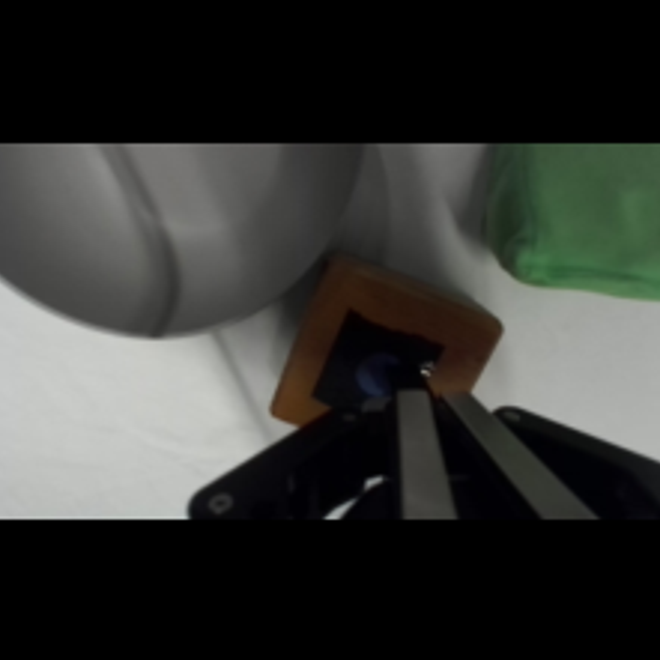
1. Do you have the block in sight?
Yes.
2. What is the distance between the camera and the spot at pixel x=243, y=359?
219 mm.
3. In terms of distance from the camera, does the spot at pixel x=204, y=428 exceed the spot at pixel x=592, y=171?
Yes.
4. Do you have the grey bowl in sight?
Yes.
